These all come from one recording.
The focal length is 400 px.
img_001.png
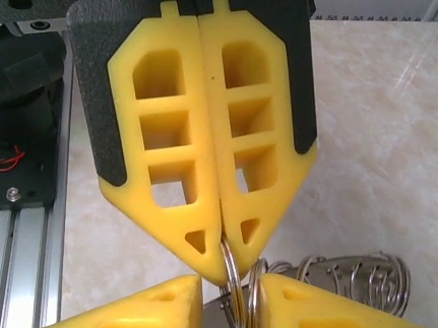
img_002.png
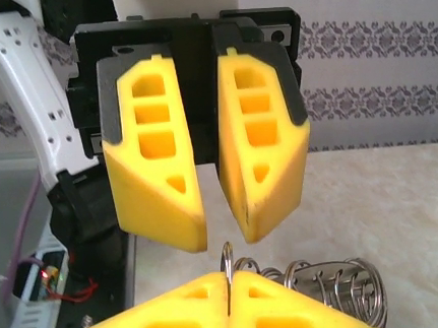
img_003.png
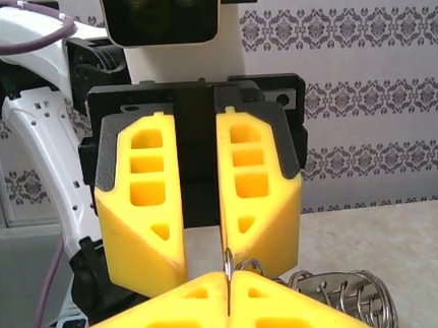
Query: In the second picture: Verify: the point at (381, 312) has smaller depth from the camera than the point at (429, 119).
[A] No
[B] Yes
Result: [B]
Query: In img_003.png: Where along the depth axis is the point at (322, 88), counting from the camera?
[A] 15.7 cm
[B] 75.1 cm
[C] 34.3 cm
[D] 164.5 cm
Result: [B]
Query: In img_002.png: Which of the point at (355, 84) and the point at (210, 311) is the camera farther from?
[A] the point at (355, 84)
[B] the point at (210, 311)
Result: [A]
